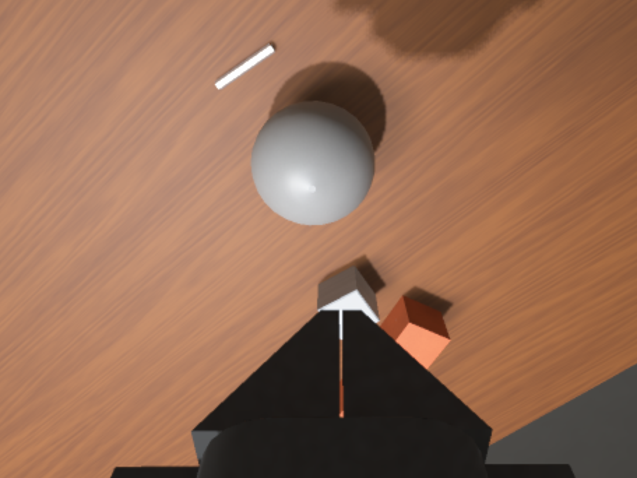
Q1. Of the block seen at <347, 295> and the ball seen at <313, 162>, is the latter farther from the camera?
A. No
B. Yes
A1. A. No

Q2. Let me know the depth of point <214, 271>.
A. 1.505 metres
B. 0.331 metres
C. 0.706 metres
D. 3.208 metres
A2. B. 0.331 metres

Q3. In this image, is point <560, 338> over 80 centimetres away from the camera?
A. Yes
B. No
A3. B. No

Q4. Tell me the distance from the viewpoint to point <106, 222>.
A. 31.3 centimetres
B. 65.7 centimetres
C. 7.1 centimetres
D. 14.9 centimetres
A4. A. 31.3 centimetres

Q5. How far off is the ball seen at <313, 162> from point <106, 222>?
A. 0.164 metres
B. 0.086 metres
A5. A. 0.164 metres

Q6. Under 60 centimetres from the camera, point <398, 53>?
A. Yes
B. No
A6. A. Yes

